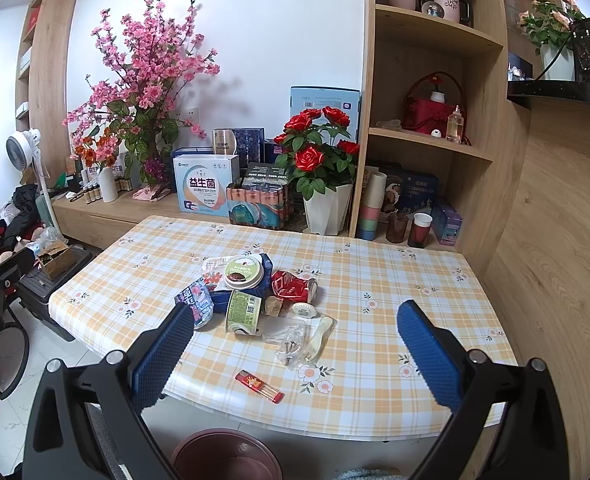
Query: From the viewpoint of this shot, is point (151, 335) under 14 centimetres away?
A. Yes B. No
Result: A
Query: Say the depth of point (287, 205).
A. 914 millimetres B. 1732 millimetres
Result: A
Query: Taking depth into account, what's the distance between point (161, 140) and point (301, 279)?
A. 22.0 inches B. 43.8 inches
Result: B
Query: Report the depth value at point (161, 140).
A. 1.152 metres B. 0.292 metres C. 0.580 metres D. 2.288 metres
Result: A
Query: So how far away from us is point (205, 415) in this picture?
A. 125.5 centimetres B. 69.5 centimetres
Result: B
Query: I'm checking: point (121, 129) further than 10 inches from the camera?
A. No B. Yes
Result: B
